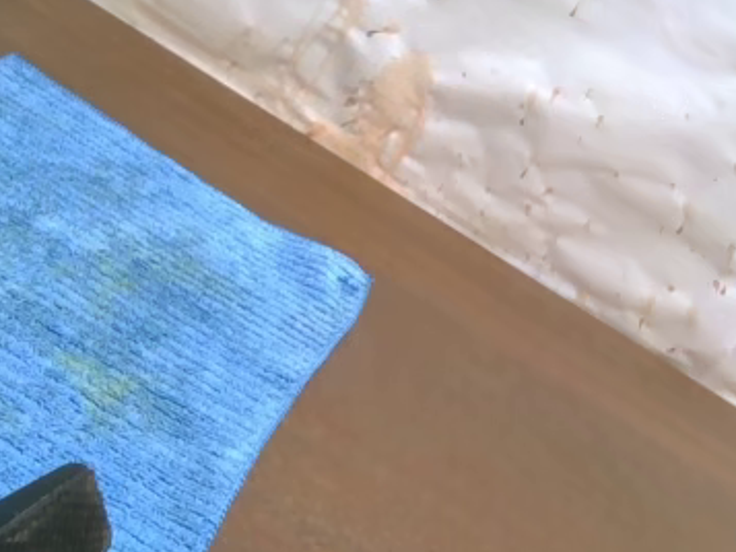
Please report the distance between the lens and the spot at (322, 196). Report lengths in centimetres. Spell it out. -> fifty-five centimetres
i need the depth for the spot at (524, 386)
Report lengths in centimetres. Spell it out. -> forty-seven centimetres
What distance is the spot at (62, 285) from the camera at? Report lengths in centimetres. Spell it out. -> thirty-four centimetres
Measure how far the spot at (62, 285) and the spot at (730, 452) are from each other. Report lengths in centimetres. Spell it out. -> fifty-two centimetres
With the spot at (510, 550) as zero, what's the depth of the spot at (730, 452)? Report lengths in centimetres. Spell it out. -> twenty centimetres
The spot at (312, 250) — depth? Report lengths in centimetres. Spell it out. -> forty-six centimetres
Give the depth of the spot at (246, 186) relative to the camera. Report lengths in centimetres. Spell it out. -> fifty-one centimetres
